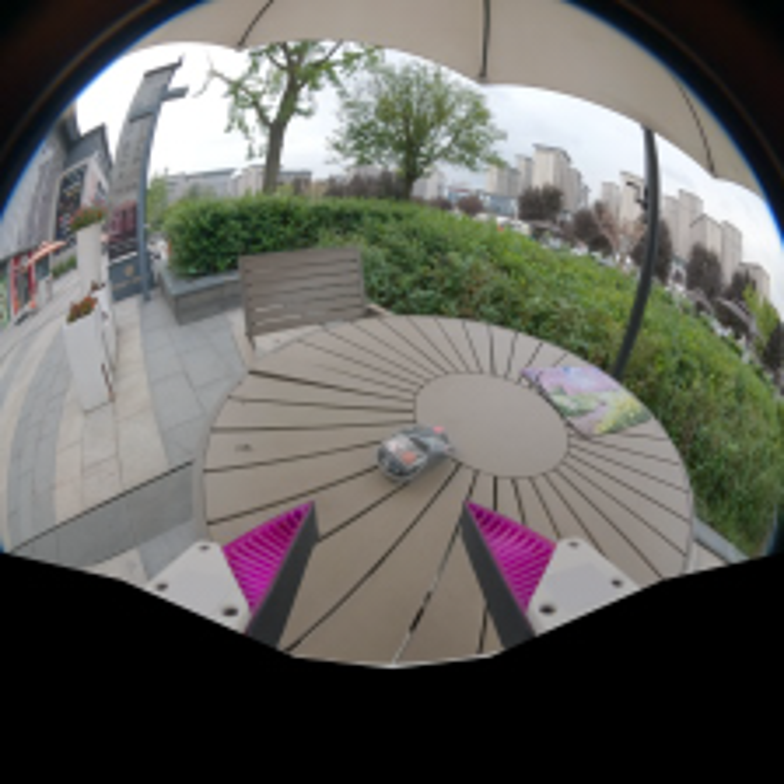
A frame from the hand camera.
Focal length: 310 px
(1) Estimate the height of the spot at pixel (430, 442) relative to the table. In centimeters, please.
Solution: roughly 2.4 cm
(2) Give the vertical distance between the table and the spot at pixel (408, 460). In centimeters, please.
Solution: roughly 2.1 cm
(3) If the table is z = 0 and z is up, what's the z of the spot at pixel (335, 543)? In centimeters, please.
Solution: roughly 0.0 cm
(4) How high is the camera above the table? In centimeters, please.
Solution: roughly 26.4 cm
